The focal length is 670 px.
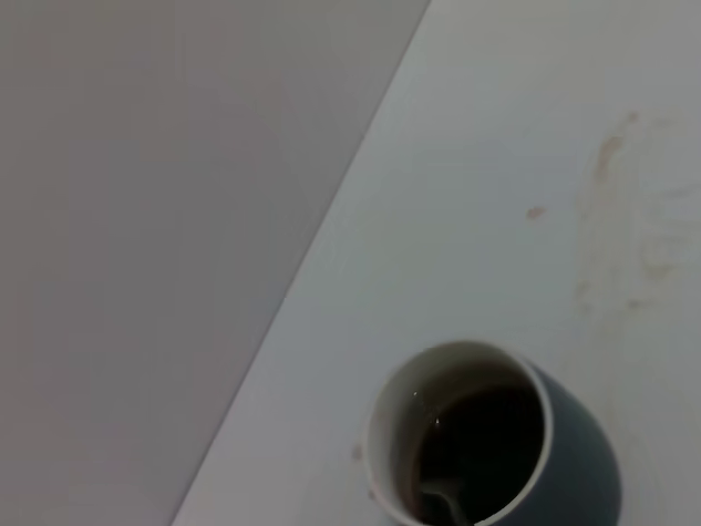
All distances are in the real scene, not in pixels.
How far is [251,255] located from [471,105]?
8.12 inches

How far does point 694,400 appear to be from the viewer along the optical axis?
1.058ft

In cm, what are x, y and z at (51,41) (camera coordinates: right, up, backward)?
(-15.4, 11.4, -35.1)

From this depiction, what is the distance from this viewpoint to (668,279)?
14.30 inches

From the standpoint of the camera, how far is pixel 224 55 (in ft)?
1.485

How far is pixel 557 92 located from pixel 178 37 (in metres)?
0.262

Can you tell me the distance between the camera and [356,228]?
517 mm

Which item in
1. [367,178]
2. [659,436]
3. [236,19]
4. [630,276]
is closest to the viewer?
[659,436]

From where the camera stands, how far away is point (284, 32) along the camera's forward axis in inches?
19.63

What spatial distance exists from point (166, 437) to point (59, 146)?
0.636 ft

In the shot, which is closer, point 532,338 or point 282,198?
point 532,338

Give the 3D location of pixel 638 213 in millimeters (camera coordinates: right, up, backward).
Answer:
(167, 29, -396)

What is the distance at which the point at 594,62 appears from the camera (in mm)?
482

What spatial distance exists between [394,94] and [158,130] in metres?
0.244

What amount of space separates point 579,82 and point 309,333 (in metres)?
0.259

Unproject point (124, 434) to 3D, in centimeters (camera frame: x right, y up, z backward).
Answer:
(-13.6, -10.3, -40.7)

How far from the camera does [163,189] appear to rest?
0.414m

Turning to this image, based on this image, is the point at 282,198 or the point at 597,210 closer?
the point at 597,210

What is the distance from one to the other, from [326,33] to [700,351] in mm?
358

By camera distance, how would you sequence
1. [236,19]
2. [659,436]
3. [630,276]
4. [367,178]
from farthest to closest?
1. [367,178]
2. [236,19]
3. [630,276]
4. [659,436]

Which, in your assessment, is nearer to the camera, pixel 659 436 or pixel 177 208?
pixel 659 436

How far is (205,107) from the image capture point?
1.447 ft

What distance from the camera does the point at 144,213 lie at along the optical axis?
0.403 meters
